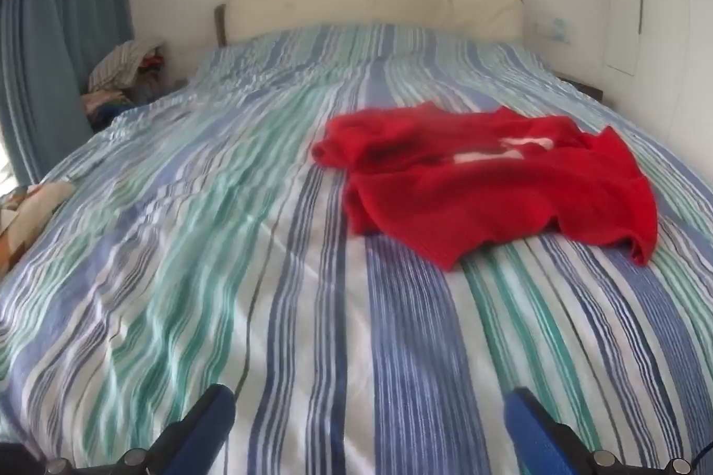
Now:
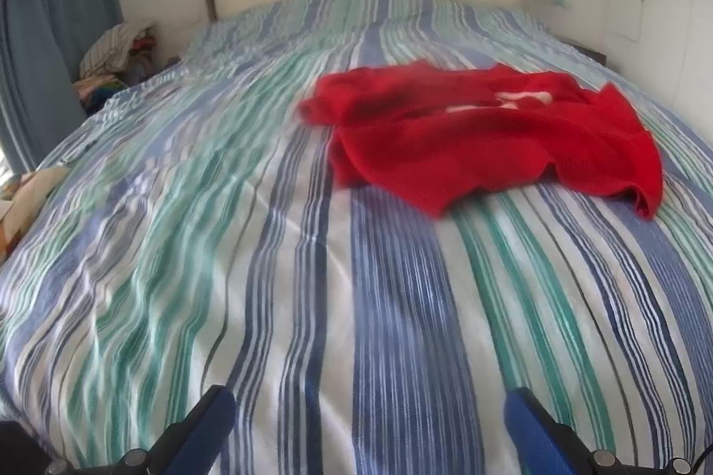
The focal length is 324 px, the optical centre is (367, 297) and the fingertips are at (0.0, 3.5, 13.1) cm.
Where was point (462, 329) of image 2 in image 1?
[472, 378]
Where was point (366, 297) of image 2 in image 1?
[384, 346]
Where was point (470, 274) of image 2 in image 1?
[479, 325]
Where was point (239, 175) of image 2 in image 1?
[254, 215]
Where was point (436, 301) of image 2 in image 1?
[449, 351]
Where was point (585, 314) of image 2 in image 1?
[583, 361]
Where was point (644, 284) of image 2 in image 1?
[638, 330]
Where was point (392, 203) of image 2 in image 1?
[405, 253]
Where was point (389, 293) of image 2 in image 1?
[406, 343]
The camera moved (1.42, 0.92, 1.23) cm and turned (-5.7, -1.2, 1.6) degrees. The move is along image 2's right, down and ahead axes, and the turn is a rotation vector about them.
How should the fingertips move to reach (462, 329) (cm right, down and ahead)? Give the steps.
Same point in image 1: (472, 378)
Lens distortion: too large to triangulate
Estimated depth ≈ 15.0 cm
Right of the camera = (x - centre x) × depth / focal length = (462 - 367) × 15.0 / 324 = 4.4 cm
Down from the camera = (y - centre y) × depth / focal length = (329 - 297) × 15.0 / 324 = 1.5 cm
From the fingertips = (right, down, depth) - fingertips = (4.4, 1.5, 15.0) - (0.0, 3.5, 13.1) = (4.4, -2.0, 1.9) cm
Would the fingertips close on that exact spot? no
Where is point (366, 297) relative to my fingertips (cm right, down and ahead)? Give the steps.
Same point in image 1: (384, 346)
Lens distortion: small
Without the rotation = (384, 346) rotated by (5.7, 1.2, -1.6) degrees = (392, 313)
Parallax in x = 392 - 366 = 26 px
Pixels from centre = 392 - 367 = 25 px
Depth = (focal length × move right - pixels from centre × move ahead) / parallax = (324 × 1.42 - 25 × 1.23) / 26 = (460.08 - 30.75) / 26 = 429.33 / 26 = 16.5 cm
Right of the camera = (x - centre x) × depth / focal length = (366 - 367) × 16.5 / 324 = -0.1 cm
Down from the camera = (y - centre y) × depth / focal length = (297 - 297) × 16.5 / 324 = 0.0 cm
From the fingertips = (right, down, depth) - fingertips = (-0.1, 0.0, 16.5) - (0.0, 3.5, 13.1) = (-0.1, -3.5, 3.4) cm
Would the fingertips close on that exact spot? no
